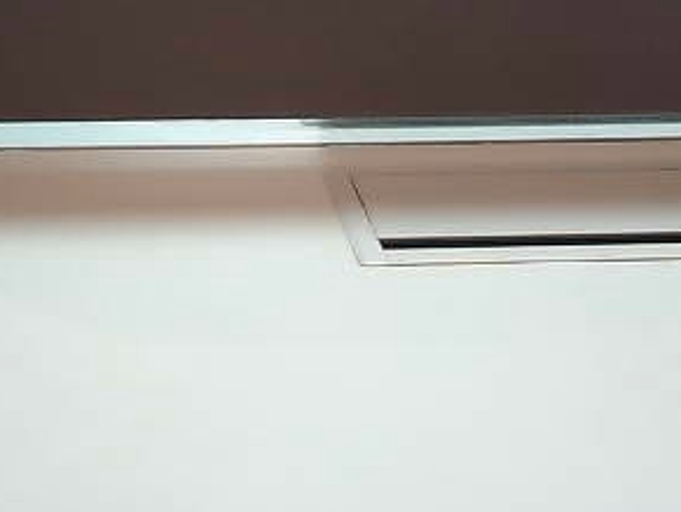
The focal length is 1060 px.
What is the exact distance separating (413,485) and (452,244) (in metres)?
0.188

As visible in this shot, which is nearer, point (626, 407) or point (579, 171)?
point (626, 407)

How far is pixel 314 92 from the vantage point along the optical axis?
62.1cm

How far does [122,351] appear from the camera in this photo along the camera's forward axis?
0.441 meters

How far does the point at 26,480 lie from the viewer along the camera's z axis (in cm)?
36.7

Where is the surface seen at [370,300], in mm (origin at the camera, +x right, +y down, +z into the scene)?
(14, 20, 492)

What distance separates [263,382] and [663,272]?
21.6 cm

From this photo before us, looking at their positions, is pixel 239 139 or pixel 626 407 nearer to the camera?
pixel 626 407

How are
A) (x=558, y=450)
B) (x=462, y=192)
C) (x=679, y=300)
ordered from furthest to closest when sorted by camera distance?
(x=462, y=192) → (x=679, y=300) → (x=558, y=450)

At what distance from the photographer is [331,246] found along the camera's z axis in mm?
537

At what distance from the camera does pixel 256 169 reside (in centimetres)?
61.5

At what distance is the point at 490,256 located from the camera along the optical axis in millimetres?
536

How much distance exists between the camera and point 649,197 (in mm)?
610

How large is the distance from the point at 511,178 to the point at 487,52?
7.5 centimetres

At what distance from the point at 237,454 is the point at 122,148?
29.7cm

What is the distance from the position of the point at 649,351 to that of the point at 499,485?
118mm

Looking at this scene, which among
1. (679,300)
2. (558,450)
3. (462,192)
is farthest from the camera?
(462,192)

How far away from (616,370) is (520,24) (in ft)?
0.798

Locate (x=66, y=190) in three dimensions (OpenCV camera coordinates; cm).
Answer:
(-15.1, -3.6, 57.5)

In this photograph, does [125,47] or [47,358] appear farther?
[125,47]

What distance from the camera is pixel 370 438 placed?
404 mm

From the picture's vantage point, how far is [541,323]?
48.5 centimetres

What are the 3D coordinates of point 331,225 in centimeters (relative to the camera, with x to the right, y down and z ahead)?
(-0.5, -1.6, 55.6)
